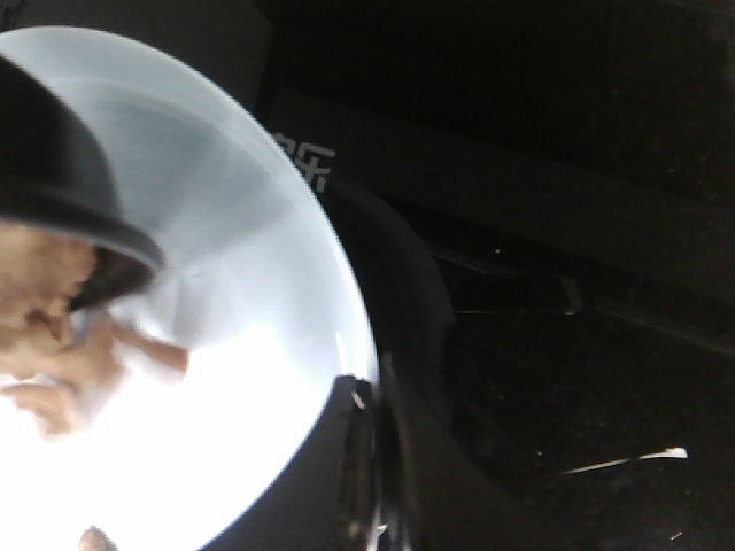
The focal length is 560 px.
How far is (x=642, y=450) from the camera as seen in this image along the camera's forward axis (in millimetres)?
160

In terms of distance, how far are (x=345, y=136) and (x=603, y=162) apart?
3.14 inches

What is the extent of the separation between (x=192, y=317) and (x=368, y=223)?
0.069m

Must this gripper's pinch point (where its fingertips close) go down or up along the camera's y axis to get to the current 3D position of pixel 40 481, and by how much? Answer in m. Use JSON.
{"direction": "down", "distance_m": 0.022}

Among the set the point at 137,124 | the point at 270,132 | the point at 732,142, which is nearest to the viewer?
the point at 137,124

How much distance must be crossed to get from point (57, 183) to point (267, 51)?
0.386ft

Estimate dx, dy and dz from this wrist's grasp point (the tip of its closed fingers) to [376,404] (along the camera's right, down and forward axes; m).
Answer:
(-0.001, -0.007, -0.018)

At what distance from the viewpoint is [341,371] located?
0.405 ft

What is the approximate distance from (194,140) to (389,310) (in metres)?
0.083

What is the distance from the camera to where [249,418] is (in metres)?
0.132

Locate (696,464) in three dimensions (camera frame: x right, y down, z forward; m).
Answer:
(0.091, 0.055, 0.156)

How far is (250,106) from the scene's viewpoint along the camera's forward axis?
0.630ft

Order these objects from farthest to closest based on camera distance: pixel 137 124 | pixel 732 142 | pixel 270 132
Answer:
pixel 270 132 → pixel 732 142 → pixel 137 124

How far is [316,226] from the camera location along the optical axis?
12.1 cm

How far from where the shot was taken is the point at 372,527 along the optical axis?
0.294 ft

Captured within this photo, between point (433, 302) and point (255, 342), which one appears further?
point (433, 302)

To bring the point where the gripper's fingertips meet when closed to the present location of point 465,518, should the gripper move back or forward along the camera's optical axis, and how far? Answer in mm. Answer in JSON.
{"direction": "back", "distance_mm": 50}

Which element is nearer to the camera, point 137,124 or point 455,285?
point 137,124

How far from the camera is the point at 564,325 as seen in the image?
6.61 inches

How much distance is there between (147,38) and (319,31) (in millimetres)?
65

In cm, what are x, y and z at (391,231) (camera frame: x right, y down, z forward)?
(0.9, -1.0, 18.1)

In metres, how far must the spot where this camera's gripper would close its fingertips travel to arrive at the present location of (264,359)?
0.031

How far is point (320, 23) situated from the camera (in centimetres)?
18.9

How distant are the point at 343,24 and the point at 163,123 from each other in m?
0.087

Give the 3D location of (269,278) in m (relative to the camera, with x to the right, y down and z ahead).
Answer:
(-0.021, 0.004, 0.127)

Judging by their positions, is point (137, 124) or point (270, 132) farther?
point (270, 132)

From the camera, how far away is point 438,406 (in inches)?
6.87
